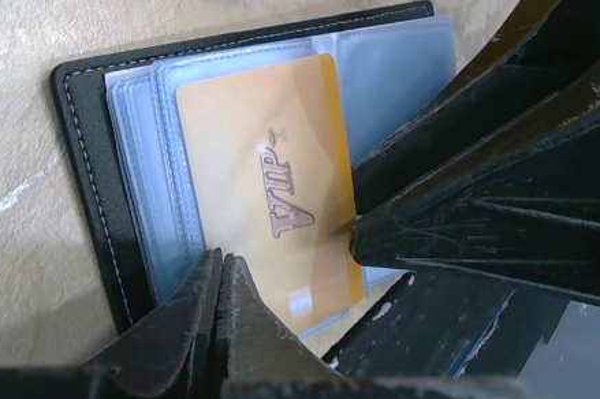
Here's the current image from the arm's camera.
Prompt: gripper to the cream-and-yellow card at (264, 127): go left or go right?
Response: right

